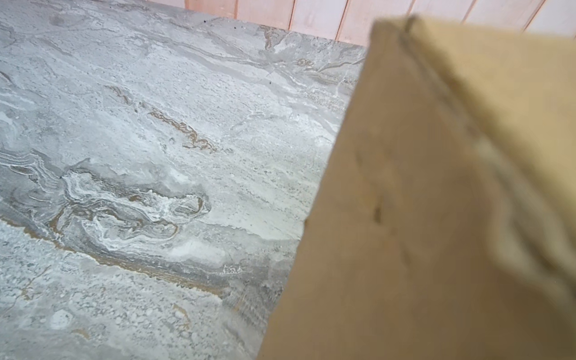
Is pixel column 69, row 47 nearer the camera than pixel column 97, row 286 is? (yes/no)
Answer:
No
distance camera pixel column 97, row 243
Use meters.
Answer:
0.177
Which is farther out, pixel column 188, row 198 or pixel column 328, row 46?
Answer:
pixel column 328, row 46
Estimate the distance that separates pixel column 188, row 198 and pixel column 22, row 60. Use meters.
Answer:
0.219
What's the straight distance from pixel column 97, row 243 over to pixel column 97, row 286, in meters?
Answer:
0.028
